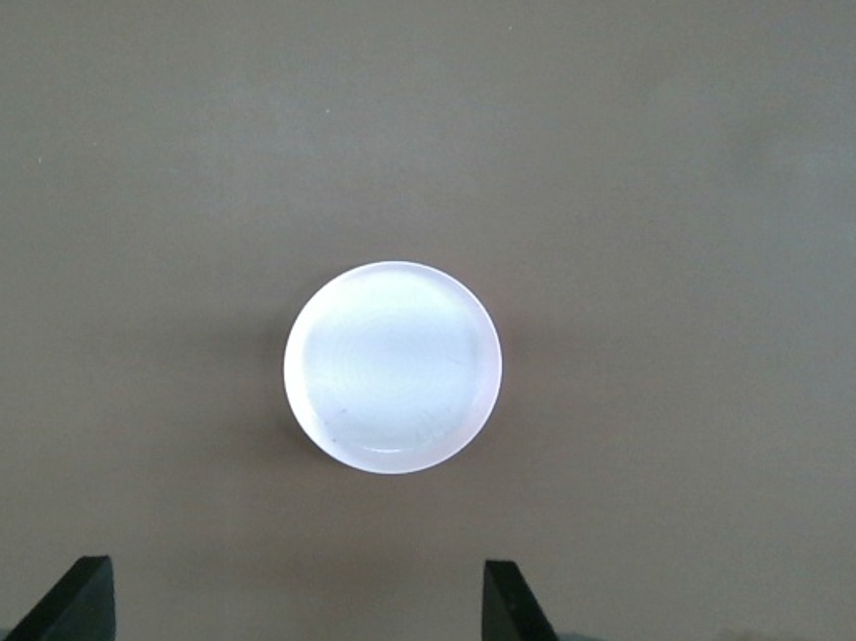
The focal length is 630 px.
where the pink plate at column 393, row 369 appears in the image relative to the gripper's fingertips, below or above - Above
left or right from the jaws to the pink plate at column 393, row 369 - Right
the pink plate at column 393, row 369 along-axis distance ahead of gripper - 39 centimetres
